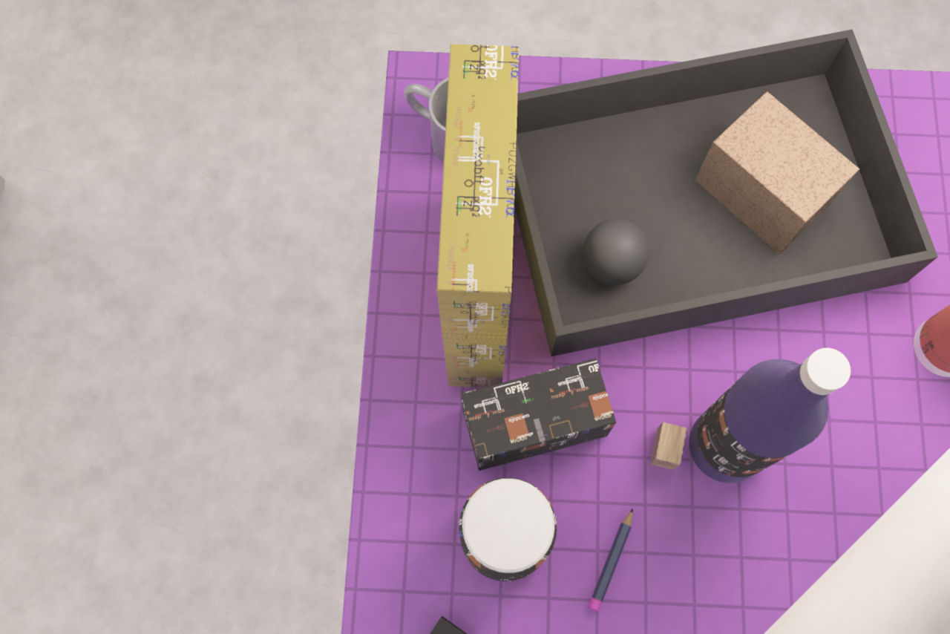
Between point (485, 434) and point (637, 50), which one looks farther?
point (637, 50)

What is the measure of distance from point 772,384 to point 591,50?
61.02 inches

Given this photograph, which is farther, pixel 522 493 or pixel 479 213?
pixel 522 493

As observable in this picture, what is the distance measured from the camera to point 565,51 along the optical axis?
7.182ft

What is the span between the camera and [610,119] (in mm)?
1097

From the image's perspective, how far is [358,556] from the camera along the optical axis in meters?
0.961

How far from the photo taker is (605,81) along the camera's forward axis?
103.0cm

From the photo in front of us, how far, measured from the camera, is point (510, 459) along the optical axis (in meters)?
0.967

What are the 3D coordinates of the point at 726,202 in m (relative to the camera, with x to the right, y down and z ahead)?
(0.265, -0.121, 1.056)

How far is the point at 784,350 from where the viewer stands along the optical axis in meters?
1.021

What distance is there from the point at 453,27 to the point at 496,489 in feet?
5.075

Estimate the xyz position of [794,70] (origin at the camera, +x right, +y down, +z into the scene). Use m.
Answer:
(0.347, -0.268, 1.089)

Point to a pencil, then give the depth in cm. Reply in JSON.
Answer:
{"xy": [611, 563], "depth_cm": 94.9}

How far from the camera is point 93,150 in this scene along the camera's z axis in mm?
2121

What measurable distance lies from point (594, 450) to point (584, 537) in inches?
3.35

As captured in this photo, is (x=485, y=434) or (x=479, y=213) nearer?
(x=479, y=213)

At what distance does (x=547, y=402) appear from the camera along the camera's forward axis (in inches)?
36.73

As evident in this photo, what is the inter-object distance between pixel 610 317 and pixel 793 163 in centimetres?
23.9
